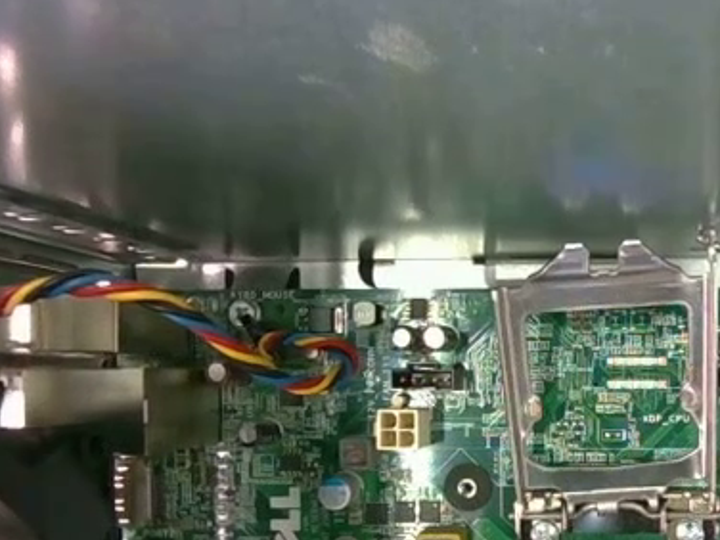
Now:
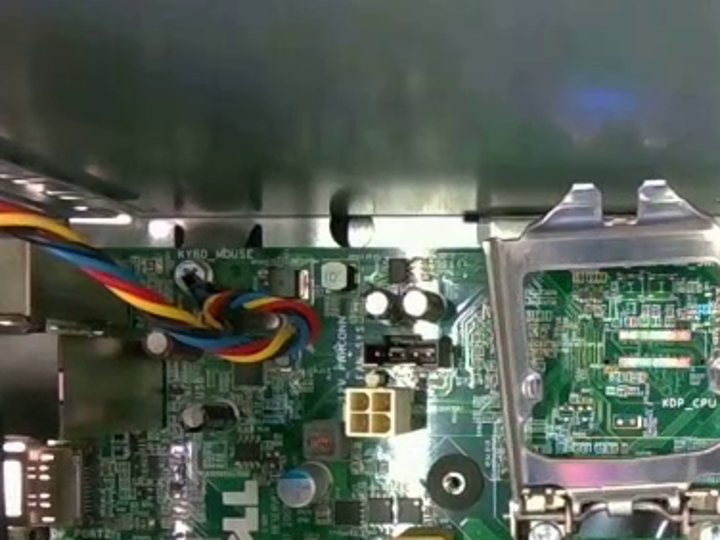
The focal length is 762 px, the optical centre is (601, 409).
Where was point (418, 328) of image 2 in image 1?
[436, 357]
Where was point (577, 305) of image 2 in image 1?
[570, 336]
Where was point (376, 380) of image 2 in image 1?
[400, 401]
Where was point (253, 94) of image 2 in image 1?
[316, 190]
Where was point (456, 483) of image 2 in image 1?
[469, 488]
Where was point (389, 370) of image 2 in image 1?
[412, 393]
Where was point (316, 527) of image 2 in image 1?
[350, 526]
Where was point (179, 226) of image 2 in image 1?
[228, 270]
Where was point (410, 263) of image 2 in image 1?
[429, 302]
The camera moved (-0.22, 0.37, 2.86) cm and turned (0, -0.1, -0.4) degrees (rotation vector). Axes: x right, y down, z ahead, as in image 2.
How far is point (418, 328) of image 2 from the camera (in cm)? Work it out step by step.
Match in image 1: (436, 357)
Lens distortion: small
Without the rotation = (436, 357) rotated by (0, 0.1, 0.4) degrees = (438, 356)
Disparity in y = 356 - 328 = 28 px
Pixels from centre = 356 - 409 = -53 px
Depth = (focal length * move down - pixels from centre * move ahead) / disparity = (762 * 0.37 - (-53) * 2.86) / 28 = (281.94 - (-151.58)) / 28 = 433.52 / 28 = 15.5 cm
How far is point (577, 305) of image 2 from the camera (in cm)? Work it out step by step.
Match in image 1: (570, 336)
Lens distortion: small
Without the rotation = (570, 336) rotated by (0, 0.1, 0.4) degrees = (572, 336)
Disparity in y = 336 - 305 = 31 px
Pixels from centre = 336 - 409 = -73 px
Depth = (focal length * move down - pixels from centre * move ahead) / disparity = (762 * 0.37 - (-73) * 2.86) / 31 = (281.94 - (-208.78)) / 31 = 490.72 / 31 = 15.8 cm
